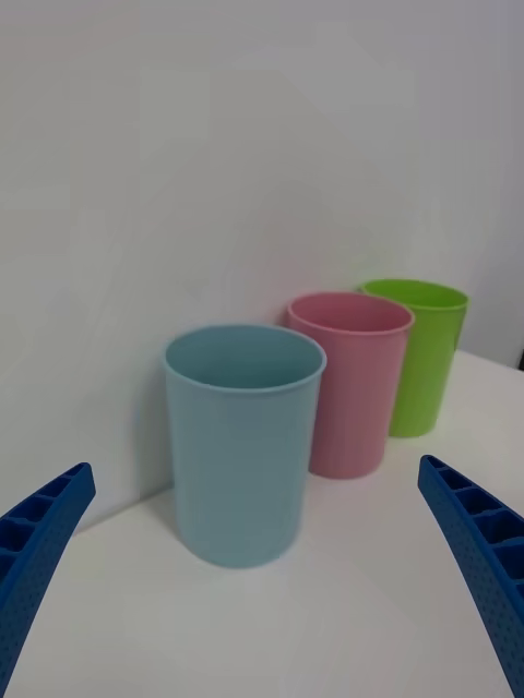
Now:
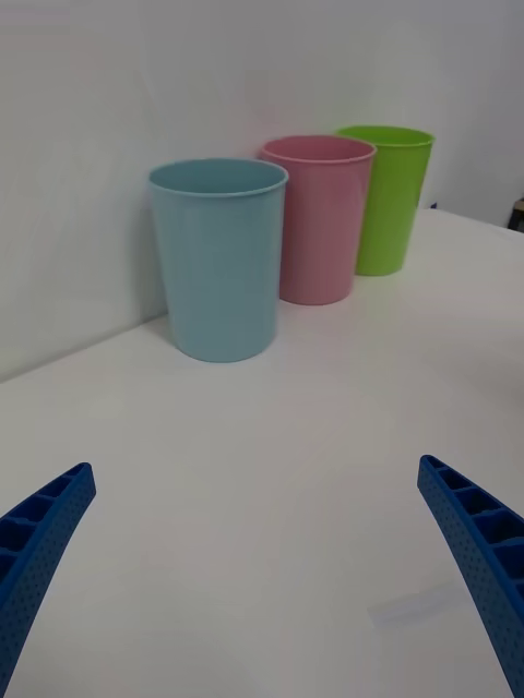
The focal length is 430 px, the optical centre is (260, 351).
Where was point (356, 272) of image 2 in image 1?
[388, 435]
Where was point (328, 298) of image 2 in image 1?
[358, 471]
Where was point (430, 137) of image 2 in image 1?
[465, 298]
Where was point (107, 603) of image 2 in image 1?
out of view
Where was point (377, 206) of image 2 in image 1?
[410, 368]
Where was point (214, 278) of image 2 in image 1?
[235, 477]
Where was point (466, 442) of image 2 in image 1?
out of view
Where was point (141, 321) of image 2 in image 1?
[140, 498]
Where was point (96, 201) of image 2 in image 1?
[102, 374]
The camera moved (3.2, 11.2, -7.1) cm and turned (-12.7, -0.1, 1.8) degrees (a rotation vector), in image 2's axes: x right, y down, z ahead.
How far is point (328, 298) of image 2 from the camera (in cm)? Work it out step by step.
In image 1: (358, 471)
Lens distortion: small
Without the rotation = (358, 471) rotated by (12.7, 0.1, -1.8) degrees = (357, 370)
Parallax in y = 370 − 298 = 72 px
Pixels from centre = 370 − 351 = 19 px
Depth = (focal length × move down − pixels from centre × move ahead) ÷ parallax = (430 × 11.2 − 19 × (-7.1)) ÷ 72 = (4816 − (-134.9)) ÷ 72 = 4950.9 ÷ 72 = 68.8 cm
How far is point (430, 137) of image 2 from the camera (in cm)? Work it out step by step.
In image 1: (465, 298)
Lens distortion: small
Without the rotation = (465, 298) rotated by (12.7, 0.1, -1.8) degrees = (474, 190)
Parallax in y = 190 − 137 = 53 px
Pixels from centre = 190 − 351 = -161 px
Depth = (focal length × move down − pixels from centre × move ahead) ÷ parallax = (430 × 11.2 − (-161) × (-7.1)) ÷ 53 = (4816 − 1143.1) ÷ 53 = 3672.9 ÷ 53 = 69.3 cm
